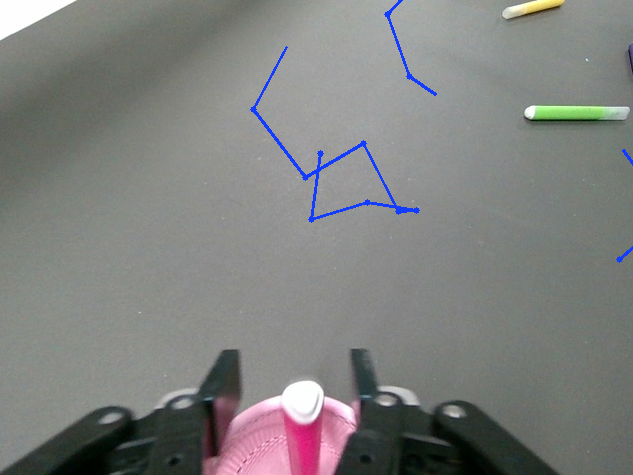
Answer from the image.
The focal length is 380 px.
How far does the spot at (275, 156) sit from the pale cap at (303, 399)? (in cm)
Straight line: 27.1 centimeters.
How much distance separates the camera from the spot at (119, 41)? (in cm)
47.4 centimeters or so.
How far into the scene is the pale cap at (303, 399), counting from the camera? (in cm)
16.2 centimeters.
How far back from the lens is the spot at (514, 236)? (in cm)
Close to 35.5 centimeters.
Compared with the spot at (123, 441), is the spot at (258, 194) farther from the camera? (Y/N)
Y
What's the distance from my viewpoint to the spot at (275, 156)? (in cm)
38.4 centimeters or so.
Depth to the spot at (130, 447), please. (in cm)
It's about 10.4 centimeters away.
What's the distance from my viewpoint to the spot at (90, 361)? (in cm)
Around 26.2 centimeters.
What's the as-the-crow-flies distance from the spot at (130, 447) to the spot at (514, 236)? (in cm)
Estimated: 34.8 centimeters.
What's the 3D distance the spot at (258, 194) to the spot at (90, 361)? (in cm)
The distance is about 18.8 centimeters.
